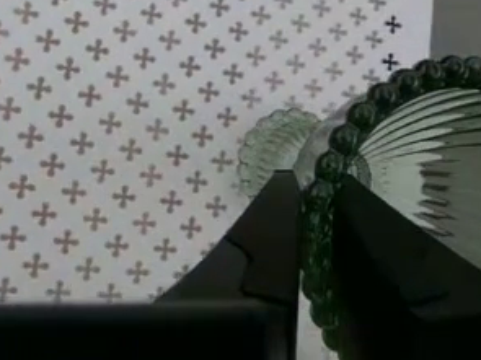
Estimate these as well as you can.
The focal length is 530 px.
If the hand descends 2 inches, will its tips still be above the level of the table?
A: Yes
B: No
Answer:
A: Yes
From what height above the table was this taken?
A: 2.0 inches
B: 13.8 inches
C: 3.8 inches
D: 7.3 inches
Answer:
D: 7.3 inches
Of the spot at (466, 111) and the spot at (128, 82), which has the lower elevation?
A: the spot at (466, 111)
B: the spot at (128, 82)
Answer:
B: the spot at (128, 82)
